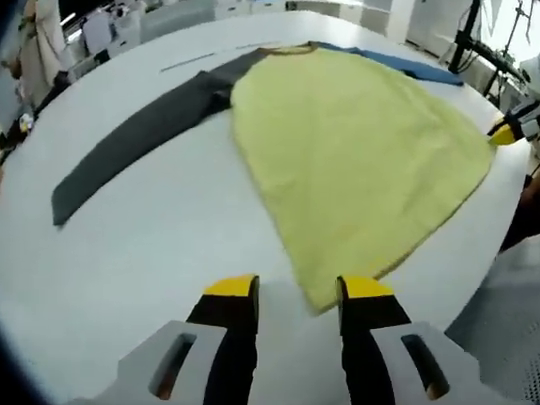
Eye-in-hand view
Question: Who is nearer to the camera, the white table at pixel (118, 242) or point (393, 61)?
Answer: The white table at pixel (118, 242)

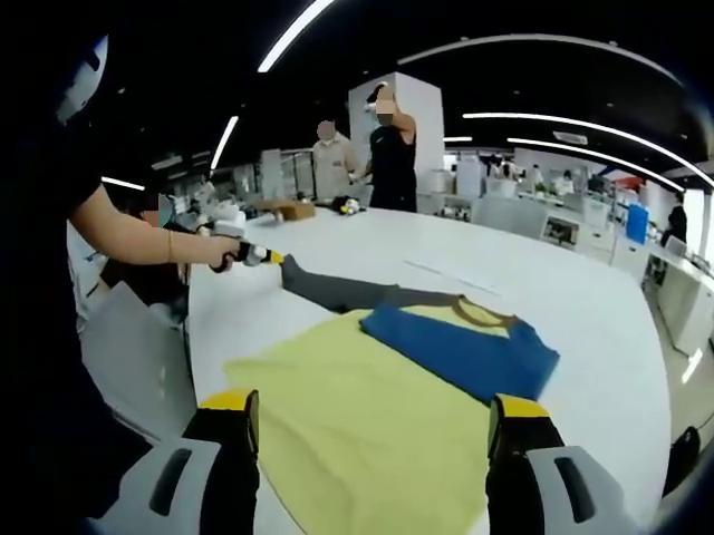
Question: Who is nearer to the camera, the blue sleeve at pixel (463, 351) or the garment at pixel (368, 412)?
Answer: The garment

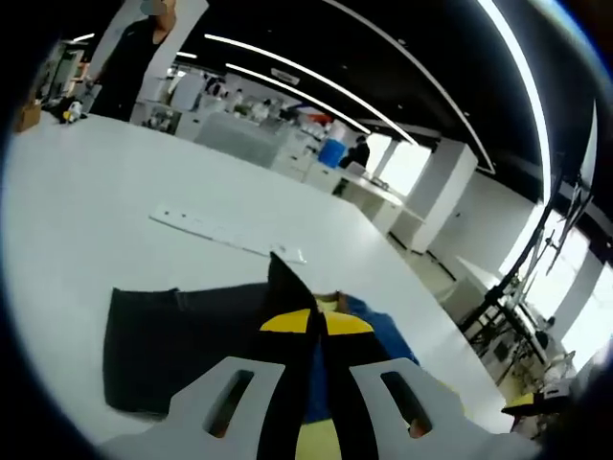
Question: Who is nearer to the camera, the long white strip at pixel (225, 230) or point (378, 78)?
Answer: The long white strip at pixel (225, 230)

